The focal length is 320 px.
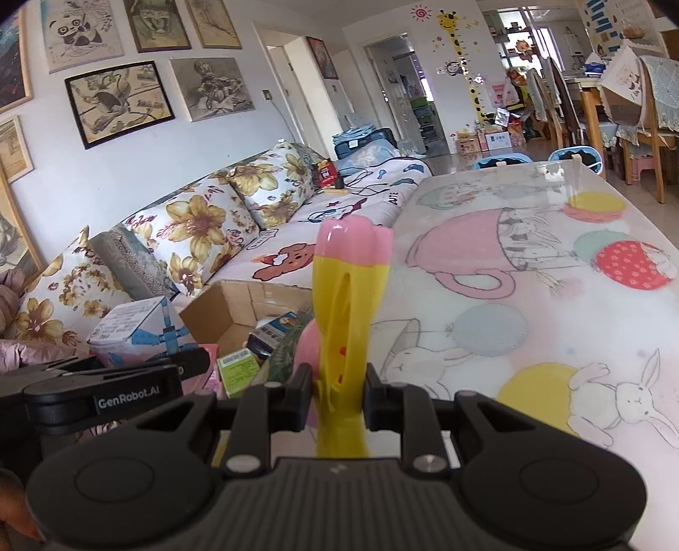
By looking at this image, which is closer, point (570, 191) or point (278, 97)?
point (570, 191)

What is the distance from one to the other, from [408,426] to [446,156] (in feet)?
13.713

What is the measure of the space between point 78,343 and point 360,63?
13.723 feet

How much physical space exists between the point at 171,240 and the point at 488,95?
380.3cm

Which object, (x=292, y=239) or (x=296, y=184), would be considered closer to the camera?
(x=292, y=239)

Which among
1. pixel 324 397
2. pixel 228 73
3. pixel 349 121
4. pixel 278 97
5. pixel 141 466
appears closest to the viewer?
pixel 141 466

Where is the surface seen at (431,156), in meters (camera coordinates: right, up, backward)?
(1.266, 1.911, -3.855)

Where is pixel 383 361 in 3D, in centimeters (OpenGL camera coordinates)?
(4.8, -6.8, -33.0)

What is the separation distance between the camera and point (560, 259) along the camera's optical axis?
354 mm

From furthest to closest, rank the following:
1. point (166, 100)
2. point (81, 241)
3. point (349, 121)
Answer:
point (349, 121), point (166, 100), point (81, 241)

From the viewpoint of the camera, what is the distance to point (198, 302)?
0.461 metres

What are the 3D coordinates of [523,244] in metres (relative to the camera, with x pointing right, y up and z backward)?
(0.285, 0.082, -0.423)

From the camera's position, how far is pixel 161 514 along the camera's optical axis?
37 mm

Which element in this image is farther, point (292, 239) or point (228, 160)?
point (228, 160)

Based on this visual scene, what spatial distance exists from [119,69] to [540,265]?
5.442 ft

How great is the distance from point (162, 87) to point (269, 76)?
3.127 feet

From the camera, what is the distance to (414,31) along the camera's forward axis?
2.773m

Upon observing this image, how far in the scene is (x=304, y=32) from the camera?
2.240 m

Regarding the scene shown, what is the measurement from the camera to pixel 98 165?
0.885m

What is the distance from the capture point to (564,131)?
5.487 ft

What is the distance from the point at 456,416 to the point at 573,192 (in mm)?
691

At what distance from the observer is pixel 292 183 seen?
1414 mm

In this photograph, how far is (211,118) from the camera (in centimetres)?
138.4
